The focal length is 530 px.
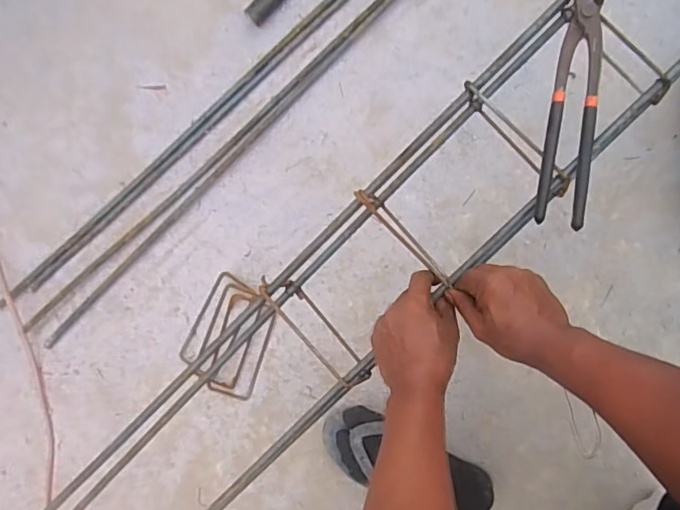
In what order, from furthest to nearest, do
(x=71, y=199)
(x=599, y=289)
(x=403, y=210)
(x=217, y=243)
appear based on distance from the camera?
(x=71, y=199), (x=217, y=243), (x=403, y=210), (x=599, y=289)

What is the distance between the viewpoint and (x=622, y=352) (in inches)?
15.04

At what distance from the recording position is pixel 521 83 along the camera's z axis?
74.0cm

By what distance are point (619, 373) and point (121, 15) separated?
91.5 centimetres

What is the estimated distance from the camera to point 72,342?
3.097ft

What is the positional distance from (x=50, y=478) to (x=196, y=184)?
536mm

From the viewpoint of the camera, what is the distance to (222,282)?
2.802 ft

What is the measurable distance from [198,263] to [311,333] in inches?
8.12

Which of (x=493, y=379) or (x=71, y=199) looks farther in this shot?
(x=71, y=199)

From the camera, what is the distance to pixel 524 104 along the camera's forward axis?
2.442ft

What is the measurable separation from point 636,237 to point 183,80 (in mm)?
710

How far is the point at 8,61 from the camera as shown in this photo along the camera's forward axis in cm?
100.2

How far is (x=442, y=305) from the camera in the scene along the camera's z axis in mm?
503

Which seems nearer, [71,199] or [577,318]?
[577,318]

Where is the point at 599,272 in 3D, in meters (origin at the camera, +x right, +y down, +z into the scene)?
(0.359, 0.023, 0.674)

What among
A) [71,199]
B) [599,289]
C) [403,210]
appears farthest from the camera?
[71,199]

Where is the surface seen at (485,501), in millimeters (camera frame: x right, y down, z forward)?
(193, 327, 654)

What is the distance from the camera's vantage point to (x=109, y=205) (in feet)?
3.02

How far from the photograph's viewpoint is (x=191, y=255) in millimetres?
877

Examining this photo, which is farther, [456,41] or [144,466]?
[144,466]

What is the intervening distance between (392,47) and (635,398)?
622mm

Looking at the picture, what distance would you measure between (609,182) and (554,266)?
136mm

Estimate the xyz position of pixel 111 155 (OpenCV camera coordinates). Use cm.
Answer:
(-33.7, -14.9, 93.8)
